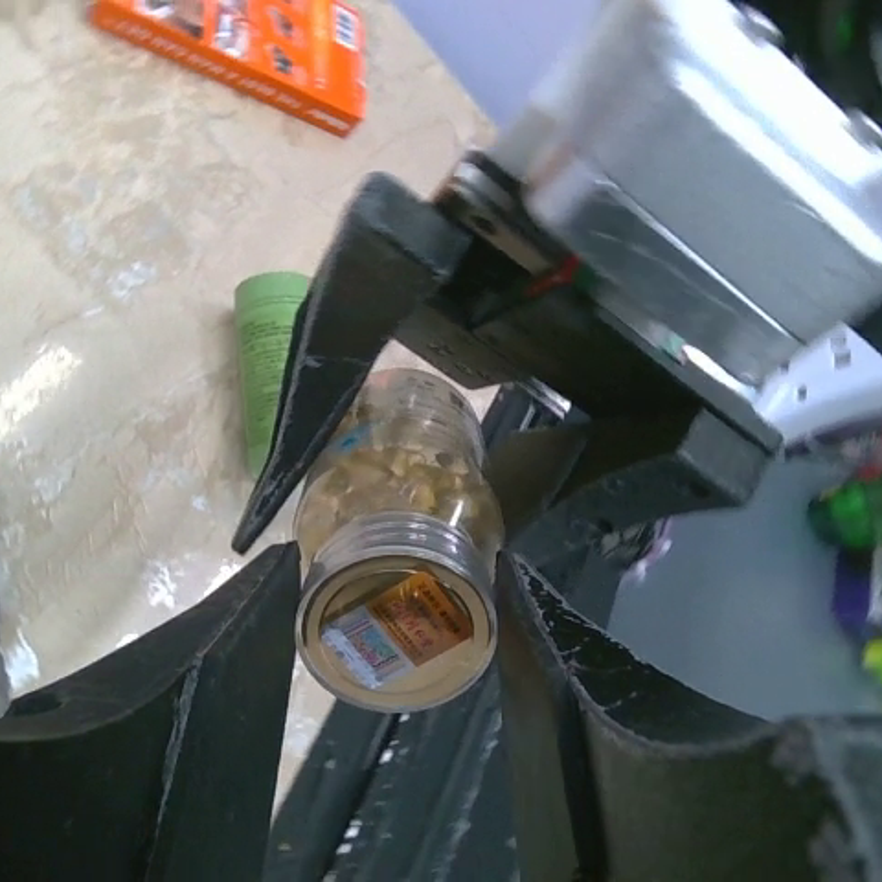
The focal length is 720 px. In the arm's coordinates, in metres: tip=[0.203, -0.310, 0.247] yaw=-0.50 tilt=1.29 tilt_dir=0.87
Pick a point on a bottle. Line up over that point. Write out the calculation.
Bottle: pixel (397, 522)
Where the gripper would land: (396, 565)
Gap right in the image ≈ -0.005 m
Gap up in the image ≈ 0.007 m
Image right, in the arm's axes = (cos(yaw), sin(yaw)) = (cos(-0.50), sin(-0.50)) = (0.878, -0.479)
Image up, in the arm's axes = (-sin(yaw), cos(yaw)) = (0.479, 0.878)
Move = gap right × image right + gap up × image up = -0.005 × (0.878, -0.479) + 0.007 × (0.479, 0.878) = (-0.001, 0.009) m
Target = tip + move = (0.203, -0.310) + (-0.001, 0.009) = (0.202, -0.301) m
Length of the move = √((-0.001)² + 0.009²) = 0.009 m
Lined up to begin with (within 0.02 m)? 0.009 < 0.02, so yes
